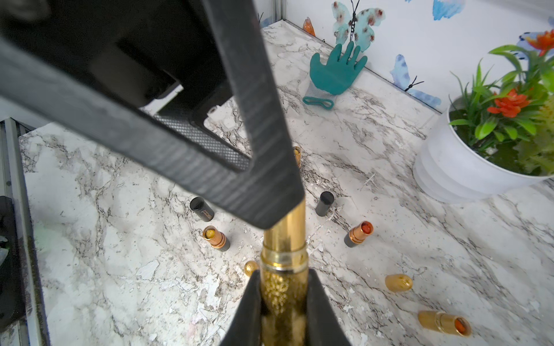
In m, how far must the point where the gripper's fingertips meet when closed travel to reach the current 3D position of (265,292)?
0.023

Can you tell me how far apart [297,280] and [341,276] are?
22.9cm

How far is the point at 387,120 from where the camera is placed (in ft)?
1.327

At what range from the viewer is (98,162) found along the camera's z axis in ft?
1.179

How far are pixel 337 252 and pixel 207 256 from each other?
18.7 centimetres

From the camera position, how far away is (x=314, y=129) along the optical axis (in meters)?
0.393

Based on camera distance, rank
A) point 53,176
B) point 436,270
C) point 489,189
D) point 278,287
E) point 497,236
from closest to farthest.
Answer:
1. point 278,287
2. point 489,189
3. point 436,270
4. point 497,236
5. point 53,176

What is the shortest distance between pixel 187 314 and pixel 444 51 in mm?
608

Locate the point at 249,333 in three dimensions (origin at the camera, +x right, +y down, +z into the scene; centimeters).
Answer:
(-0.9, 4.8, 6.2)

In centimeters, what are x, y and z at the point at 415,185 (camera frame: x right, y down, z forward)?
(23.4, 2.2, 33.1)

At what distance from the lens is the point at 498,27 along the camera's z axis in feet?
1.038

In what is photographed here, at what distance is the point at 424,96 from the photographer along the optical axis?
0.451 m

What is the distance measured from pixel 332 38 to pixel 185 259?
624 millimetres

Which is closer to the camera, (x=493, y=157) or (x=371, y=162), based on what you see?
(x=493, y=157)

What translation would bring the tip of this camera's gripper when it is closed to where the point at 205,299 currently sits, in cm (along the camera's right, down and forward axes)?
(-9.6, 10.5, 15.8)

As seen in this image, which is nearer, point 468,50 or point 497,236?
point 497,236

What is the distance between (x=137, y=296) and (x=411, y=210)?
1.352ft

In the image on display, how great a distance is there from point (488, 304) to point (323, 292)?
32.2 centimetres

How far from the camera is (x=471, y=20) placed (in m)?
0.335

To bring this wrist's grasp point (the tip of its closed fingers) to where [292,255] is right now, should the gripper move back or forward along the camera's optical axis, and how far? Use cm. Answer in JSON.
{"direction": "back", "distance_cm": 2.4}

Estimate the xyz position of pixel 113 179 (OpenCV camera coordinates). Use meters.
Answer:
(-0.291, 0.012, 0.342)

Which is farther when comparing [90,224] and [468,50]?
[468,50]

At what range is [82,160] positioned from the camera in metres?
0.362

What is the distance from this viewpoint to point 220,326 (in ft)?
0.785

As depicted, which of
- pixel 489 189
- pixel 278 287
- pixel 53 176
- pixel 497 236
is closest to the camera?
pixel 278 287

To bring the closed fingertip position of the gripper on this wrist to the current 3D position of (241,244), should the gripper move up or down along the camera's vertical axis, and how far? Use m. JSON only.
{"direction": "down", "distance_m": 0.050}

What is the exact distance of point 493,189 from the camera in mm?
238
